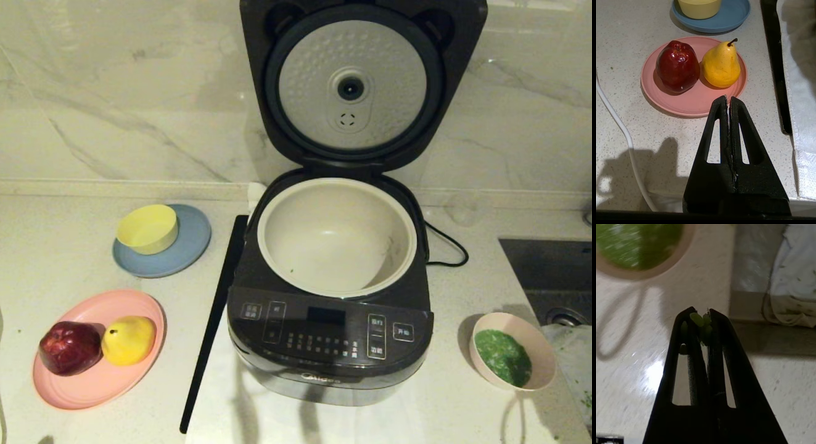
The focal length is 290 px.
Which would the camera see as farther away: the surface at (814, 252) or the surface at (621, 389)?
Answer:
Probably the surface at (814, 252).
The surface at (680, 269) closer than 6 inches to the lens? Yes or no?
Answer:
no
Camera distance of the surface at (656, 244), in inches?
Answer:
The depth is 11.0 inches.
